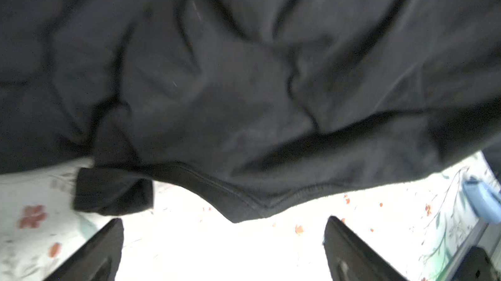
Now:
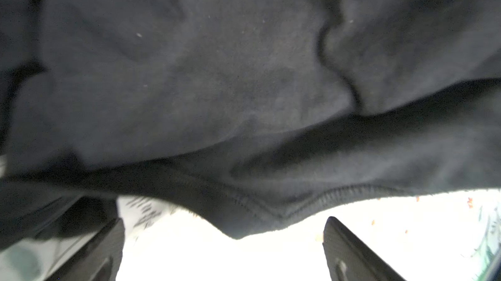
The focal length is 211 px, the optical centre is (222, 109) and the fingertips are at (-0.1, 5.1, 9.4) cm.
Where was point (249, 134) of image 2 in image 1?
[243, 147]
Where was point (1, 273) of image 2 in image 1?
[75, 239]
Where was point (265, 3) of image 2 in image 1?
[251, 63]
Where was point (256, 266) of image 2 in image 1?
[251, 247]
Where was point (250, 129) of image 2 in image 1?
[243, 143]
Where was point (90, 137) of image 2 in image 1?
[145, 145]
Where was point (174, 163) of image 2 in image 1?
[192, 166]
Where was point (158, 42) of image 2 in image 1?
[186, 87]
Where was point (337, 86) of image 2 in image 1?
[301, 114]
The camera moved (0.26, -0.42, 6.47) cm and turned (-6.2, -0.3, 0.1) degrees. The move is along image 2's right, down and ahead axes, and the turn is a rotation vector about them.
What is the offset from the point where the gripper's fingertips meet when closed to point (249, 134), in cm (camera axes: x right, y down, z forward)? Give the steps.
In image 1: (243, 147)
Lens distortion: small, but non-square pixels can throw off triangulation
Estimated depth ≈ 12.5 cm
Right of the camera = (x − centre x) × depth / focal length = (249 − 222) × 12.5 / 211 = 1.6 cm
Down from the camera = (y − centre y) × depth / focal length = (134 − 109) × 12.5 / 211 = 1.5 cm
Offset = (right, down, depth) − fingertips = (1.6, 1.5, 12.5) − (-0.1, 5.1, 9.4) = (1.7, -3.6, 3.1) cm
Between the fingers? no
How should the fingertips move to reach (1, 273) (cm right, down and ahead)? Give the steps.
In image 1: (75, 239)
Lens distortion: small
Without the rotation = (75, 239) rotated by (6.2, 0.3, -0.1) degrees = (85, 209)
Disparity in x = 85 − 1 = 84 px
Pixels from centre = 85 − 222 = -137 px
Depth = (focal length × move right − pixels from centre × move ahead) / disparity = (211 × 0.26 − (-137) × 6.47) / 84 = (54.86 − (-886.39)) / 84 = 941.25 / 84 = 11.2 cm
Right of the camera ≈ -11.8 cm
Down from the camera ≈ 8.2 cm
Offset = (right, down, depth) − fingertips = (-11.8, 8.2, 11.2) − (-0.1, 5.1, 9.4) = (-11.7, 3.1, 1.8) cm
Between the fingers? no
